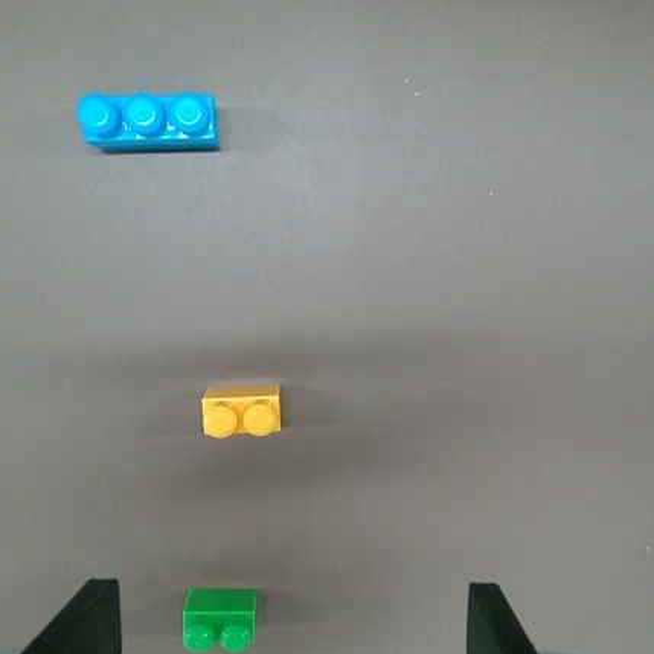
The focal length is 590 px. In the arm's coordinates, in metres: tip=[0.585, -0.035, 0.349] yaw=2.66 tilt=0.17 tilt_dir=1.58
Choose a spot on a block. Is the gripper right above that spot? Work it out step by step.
Block: at (141, 122)
Where the gripper would land: (288, 347)
Offset right in the image ≈ -0.099 m
Offset up in the image ≈ 0.175 m
Image right, in the arm's axes = (cos(yaw), sin(yaw)) = (cos(2.66), sin(2.66)) = (-0.886, 0.463)
Image up, in the arm's axes = (-sin(yaw), cos(yaw)) = (-0.463, -0.886)
Move = offset right × image right + offset up × image up = -0.099 × (-0.886, 0.463) + 0.175 × (-0.463, -0.886) = (0.007, -0.201) m
New position = tip + move = (0.585, -0.035) + (0.007, -0.201) = (0.592, -0.236) m
Distance to move = √(0.007² + (-0.201)²) = 0.201 m
Lined up (within 0.02 m)? 0.201 ≥ 0.02, so no
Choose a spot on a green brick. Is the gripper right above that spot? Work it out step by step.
Green brick: at (218, 616)
Where the gripper would land: (288, 347)
Offset right in the image ≈ -0.069 m
Offset up in the image ≈ -0.230 m
Image right, in the arm's axes = (cos(yaw), sin(yaw)) = (cos(2.66), sin(2.66)) = (-0.886, 0.463)
Image up, in the arm's axes = (-sin(yaw), cos(yaw)) = (-0.463, -0.886)
Move = offset right × image right + offset up × image up = -0.069 × (-0.886, 0.463) + (-0.230) × (-0.463, -0.886) = (0.168, 0.172) m
New position = tip + move = (0.585, -0.035) + (0.168, 0.172) = (0.753, 0.137) m
Distance to move = √(0.168² + 0.172²) = 0.240 m
Lined up (within 0.02 m)? 0.240 ≥ 0.02, so no
